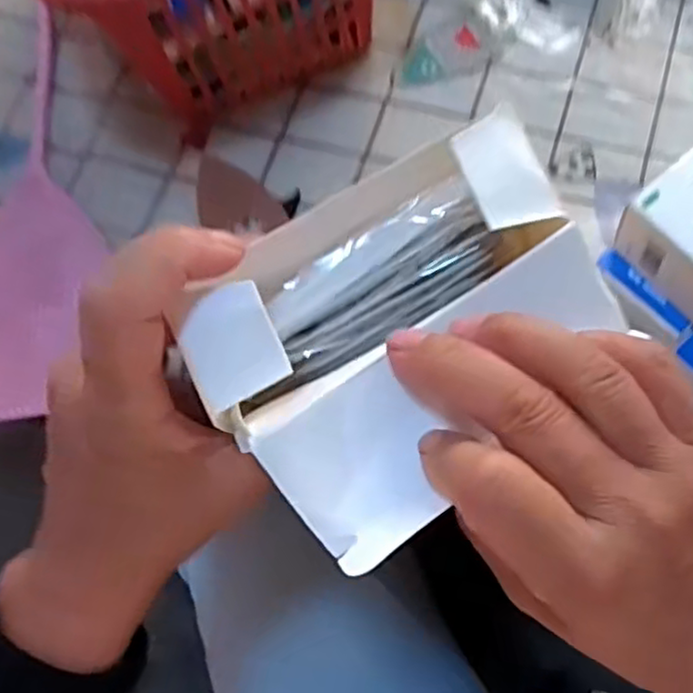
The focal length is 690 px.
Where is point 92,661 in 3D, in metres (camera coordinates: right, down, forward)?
(-0.082, 0.108, 0.242)

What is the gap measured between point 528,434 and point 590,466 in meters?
0.018

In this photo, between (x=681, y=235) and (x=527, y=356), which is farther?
(x=681, y=235)

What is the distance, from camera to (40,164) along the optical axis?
45.2cm

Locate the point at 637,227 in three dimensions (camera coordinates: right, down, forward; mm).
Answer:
(128, -51, 291)

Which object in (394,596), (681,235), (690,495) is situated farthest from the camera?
(394,596)

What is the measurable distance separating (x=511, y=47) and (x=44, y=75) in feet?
0.894

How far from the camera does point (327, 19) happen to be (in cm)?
41.6

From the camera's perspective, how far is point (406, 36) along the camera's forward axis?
0.448 m

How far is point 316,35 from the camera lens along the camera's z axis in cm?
41.8

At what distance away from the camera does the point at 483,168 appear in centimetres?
20.0

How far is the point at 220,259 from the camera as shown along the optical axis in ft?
0.668

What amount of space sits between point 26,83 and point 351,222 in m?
0.326

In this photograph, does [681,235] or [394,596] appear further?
[394,596]

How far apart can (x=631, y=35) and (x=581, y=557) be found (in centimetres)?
37.1

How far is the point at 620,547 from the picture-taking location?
15.7 cm

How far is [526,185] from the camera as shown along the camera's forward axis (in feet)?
0.663

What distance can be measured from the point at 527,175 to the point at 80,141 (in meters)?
0.324

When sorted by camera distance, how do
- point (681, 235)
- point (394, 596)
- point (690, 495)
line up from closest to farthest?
point (690, 495), point (681, 235), point (394, 596)

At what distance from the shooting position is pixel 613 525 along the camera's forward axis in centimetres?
15.9

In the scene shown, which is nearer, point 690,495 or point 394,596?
point 690,495

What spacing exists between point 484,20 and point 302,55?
0.113 m

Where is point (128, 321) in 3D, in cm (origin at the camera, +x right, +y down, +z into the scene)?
(-5.1, -0.4, 19.3)
